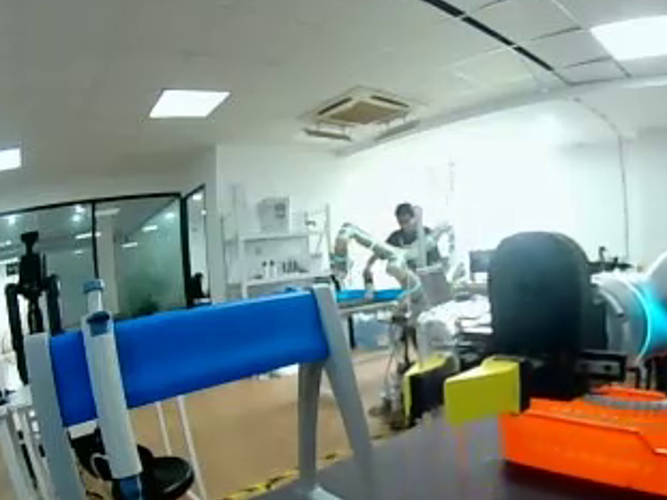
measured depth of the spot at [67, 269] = 16.6 ft
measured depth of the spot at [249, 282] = 15.7 ft
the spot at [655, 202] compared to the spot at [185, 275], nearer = the spot at [655, 202]
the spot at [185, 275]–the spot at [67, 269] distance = 5.5 ft
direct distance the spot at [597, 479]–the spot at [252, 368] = 1.4 ft
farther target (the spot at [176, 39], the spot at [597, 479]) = the spot at [176, 39]
